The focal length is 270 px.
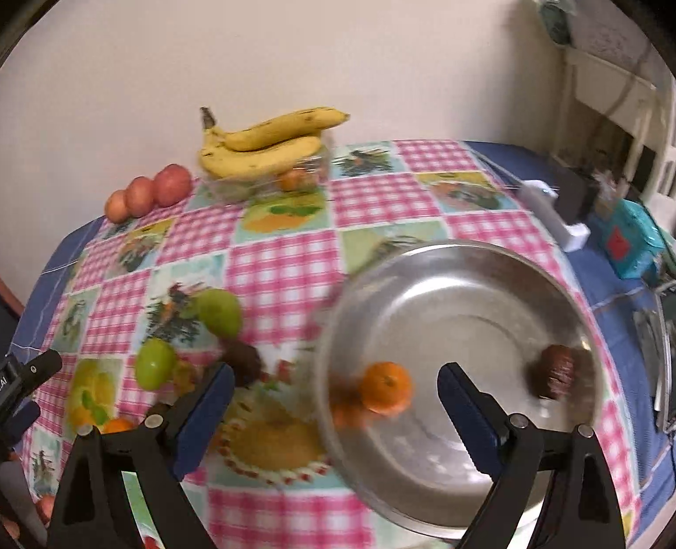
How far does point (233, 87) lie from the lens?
359mm

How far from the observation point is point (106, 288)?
0.977 ft

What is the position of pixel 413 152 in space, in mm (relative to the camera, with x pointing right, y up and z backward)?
(129, 210, -414)

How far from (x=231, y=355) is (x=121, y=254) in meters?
0.33

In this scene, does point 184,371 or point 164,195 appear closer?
point 184,371

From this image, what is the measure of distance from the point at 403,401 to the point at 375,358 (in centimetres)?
4.8

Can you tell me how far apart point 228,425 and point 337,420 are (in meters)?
0.10

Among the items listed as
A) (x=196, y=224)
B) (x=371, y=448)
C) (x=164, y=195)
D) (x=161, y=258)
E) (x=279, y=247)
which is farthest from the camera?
(x=164, y=195)

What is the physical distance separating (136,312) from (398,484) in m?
0.33

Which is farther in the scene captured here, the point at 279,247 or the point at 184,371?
the point at 279,247

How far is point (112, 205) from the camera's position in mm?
391

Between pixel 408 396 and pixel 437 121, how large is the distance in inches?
18.81

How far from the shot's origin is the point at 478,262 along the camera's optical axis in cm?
22.7

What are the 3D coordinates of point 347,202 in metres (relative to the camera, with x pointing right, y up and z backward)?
(0.012, 0.089, -0.325)

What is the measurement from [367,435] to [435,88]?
522mm

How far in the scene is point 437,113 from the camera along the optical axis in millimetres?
414

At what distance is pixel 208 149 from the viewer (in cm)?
31.7

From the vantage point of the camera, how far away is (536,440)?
51 millimetres

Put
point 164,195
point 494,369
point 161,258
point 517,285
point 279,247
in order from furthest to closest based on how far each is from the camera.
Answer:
point 164,195 → point 161,258 → point 279,247 → point 517,285 → point 494,369

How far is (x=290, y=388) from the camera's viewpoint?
0.640 feet

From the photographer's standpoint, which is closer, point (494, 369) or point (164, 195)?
point (494, 369)

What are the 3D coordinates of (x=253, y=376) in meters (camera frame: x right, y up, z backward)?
(-0.064, -0.076, -0.186)

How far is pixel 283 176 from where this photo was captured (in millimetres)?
339
